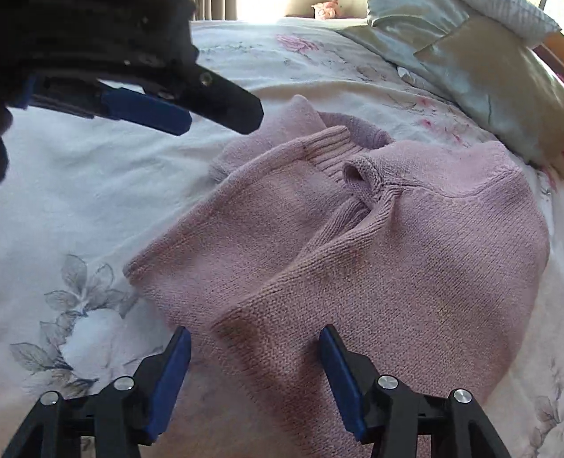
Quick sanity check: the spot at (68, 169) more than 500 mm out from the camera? No.
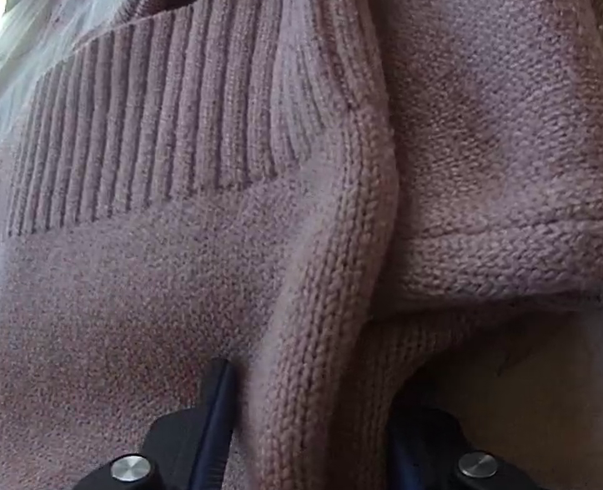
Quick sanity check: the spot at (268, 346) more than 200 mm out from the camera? No.
